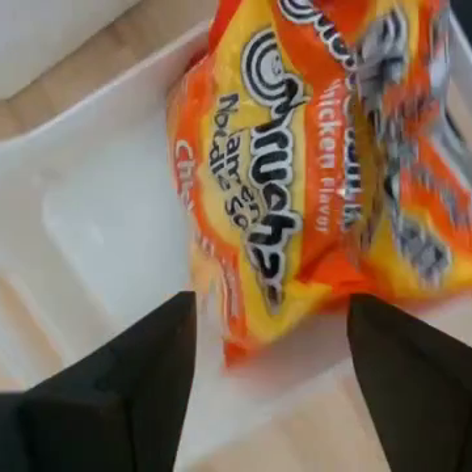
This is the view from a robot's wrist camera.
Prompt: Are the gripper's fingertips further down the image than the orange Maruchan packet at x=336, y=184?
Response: Yes.

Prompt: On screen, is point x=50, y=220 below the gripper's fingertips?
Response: No.

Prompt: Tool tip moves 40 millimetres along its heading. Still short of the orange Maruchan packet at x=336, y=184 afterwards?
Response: no

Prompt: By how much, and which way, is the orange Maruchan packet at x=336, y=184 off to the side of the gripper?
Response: The horizontal offset in the image from the tool tip to the orange Maruchan packet at x=336, y=184 is 0.017 metres to the right.

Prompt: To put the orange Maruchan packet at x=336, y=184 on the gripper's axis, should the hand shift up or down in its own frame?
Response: For pointing at the orange Maruchan packet at x=336, y=184, the required vertical shift in the end effector's frame is up.

